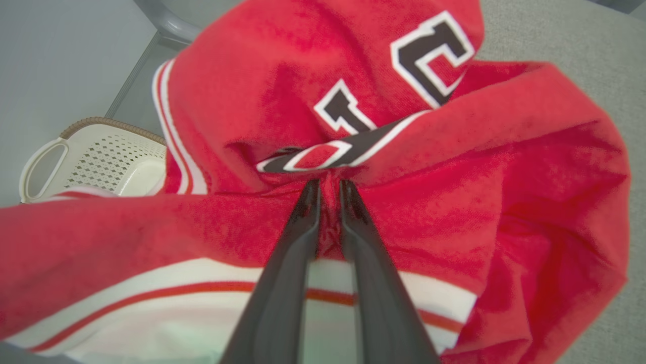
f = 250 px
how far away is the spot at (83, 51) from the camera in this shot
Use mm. about 382 millimeters
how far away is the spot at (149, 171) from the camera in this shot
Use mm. about 527 millimeters
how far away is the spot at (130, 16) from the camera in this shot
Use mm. about 434 millimeters
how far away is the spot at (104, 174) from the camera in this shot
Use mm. about 468 millimeters
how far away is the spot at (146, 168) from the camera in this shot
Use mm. about 525 millimeters
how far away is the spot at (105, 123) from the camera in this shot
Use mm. about 410 millimeters
